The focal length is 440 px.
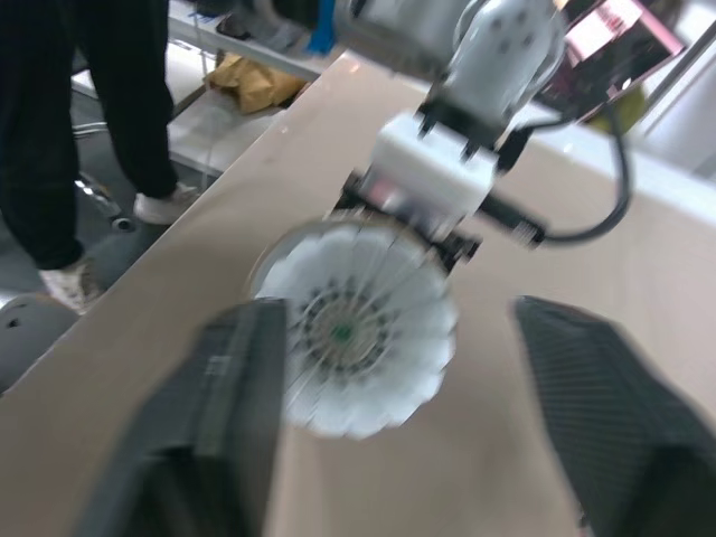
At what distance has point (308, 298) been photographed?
134 mm

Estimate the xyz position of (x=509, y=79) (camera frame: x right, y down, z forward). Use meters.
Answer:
(0.063, -0.079, 0.182)

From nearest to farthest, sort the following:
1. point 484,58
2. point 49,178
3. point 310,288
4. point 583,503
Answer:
point 583,503
point 310,288
point 484,58
point 49,178

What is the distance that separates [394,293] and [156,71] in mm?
966

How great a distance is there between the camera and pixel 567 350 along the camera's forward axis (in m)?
0.077

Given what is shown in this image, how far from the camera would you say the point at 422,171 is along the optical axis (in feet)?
0.519

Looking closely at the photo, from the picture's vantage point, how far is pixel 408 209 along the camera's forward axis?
16.9 cm

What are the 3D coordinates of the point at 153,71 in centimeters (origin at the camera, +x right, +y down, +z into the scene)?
(-42.2, -40.9, 89.3)

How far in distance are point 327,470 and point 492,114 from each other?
0.606 feet

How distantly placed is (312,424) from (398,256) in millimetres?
58

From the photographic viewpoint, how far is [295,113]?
406mm

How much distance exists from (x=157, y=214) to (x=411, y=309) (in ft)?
3.375

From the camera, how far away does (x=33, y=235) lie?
89.0 cm

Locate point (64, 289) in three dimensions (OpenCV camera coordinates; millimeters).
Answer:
(-647, 43, 951)

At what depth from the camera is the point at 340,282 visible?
0.444 ft

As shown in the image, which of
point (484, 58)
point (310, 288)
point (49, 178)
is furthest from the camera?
point (49, 178)

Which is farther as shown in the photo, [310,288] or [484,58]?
[484,58]

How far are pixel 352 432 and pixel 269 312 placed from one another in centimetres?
6.9

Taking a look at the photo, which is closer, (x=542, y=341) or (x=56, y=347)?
(x=542, y=341)

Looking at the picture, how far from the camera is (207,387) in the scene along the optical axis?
0.201ft

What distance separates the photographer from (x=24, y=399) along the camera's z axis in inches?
7.83

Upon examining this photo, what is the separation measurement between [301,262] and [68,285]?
1.026m

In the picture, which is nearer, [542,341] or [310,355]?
[542,341]
